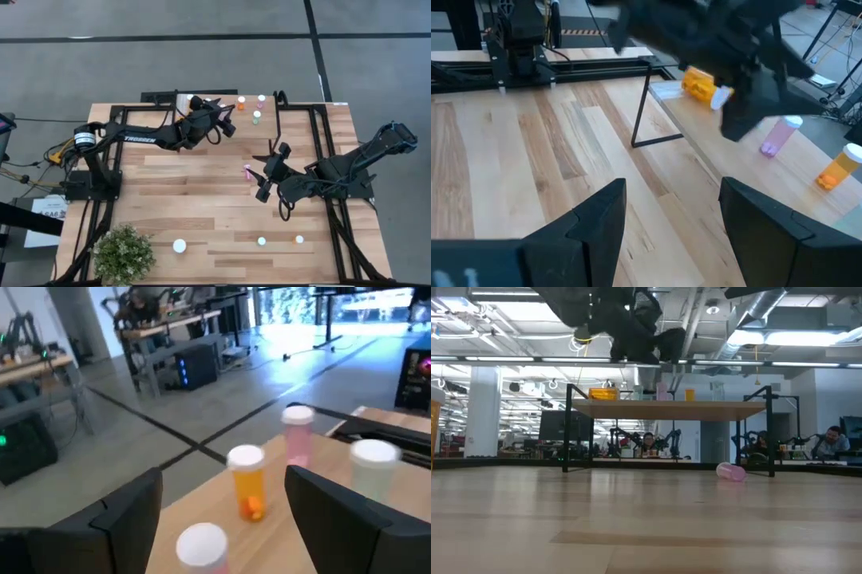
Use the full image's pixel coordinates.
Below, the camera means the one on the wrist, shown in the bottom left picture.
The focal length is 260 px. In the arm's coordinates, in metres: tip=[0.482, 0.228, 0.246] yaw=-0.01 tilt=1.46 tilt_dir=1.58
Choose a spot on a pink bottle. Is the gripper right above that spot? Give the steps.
Pink bottle: pixel (201, 546)
Where the gripper would land: (232, 544)
Error right in the image ≈ -0.015 m
Error up in the image ≈ 0.001 m
Image right, in the arm's axes = (cos(yaw), sin(yaw)) = (cos(-0.01), sin(-0.01)) = (1.000, -0.010)
Image up, in the arm's axes = (-sin(yaw), cos(yaw)) = (0.010, 1.000)
Move = error right * image right + error up * image up = -0.015 * (1.000, -0.010) + 0.001 * (0.010, 1.000) = (-0.015, 0.001) m
Target = tip + move = (0.482, 0.228) + (-0.015, 0.001) = (0.467, 0.229) m
Distance to move = sqrt((-0.015)^2 + 0.001^2) = 0.015 m
Lined up (within 0.02 m)? 0.015 < 0.02, so yes
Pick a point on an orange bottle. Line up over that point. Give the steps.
Orange bottle: pixel (246, 482)
Where the gripper would land: (232, 544)
Error right in the image ≈ 0.016 m
Error up in the image ≈ 0.068 m
Image right, in the arm's axes = (cos(yaw), sin(yaw)) = (cos(-0.01), sin(-0.01)) = (1.000, -0.010)
Image up, in the arm's axes = (-sin(yaw), cos(yaw)) = (0.010, 1.000)
Move = error right * image right + error up * image up = 0.016 * (1.000, -0.010) + 0.068 * (0.010, 1.000) = (0.017, 0.068) m
Target = tip + move = (0.482, 0.228) + (0.017, 0.068) = (0.499, 0.296) m
Distance to move = sqrt(0.017^2 + 0.068^2) = 0.070 m
Lined up before moving (within 0.02 m)? 0.070 >= 0.02, so no
